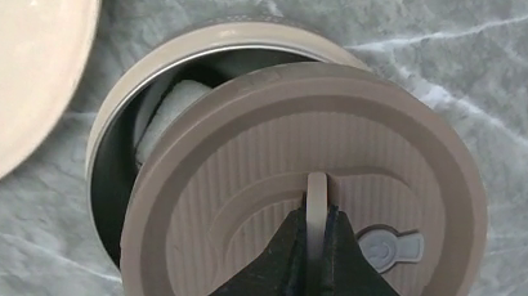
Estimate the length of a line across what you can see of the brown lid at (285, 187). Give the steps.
Physical span ≈ 10.3 cm
Edge pixels: (136, 183), (483, 193)
Apparent span = √((483 - 136)² + (193 - 183)²) = 347 px
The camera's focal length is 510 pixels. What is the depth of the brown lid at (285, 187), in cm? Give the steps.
Depth = focal length × physical span / apparent span = 510 × 10.3 / 347 = 15.1 cm
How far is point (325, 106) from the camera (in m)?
0.145
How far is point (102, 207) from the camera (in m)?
0.169
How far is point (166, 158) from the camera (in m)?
0.137
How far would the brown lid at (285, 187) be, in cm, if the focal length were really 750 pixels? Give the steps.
Depth = focal length × physical span / apparent span = 750 × 10.3 / 347 = 22.3 cm
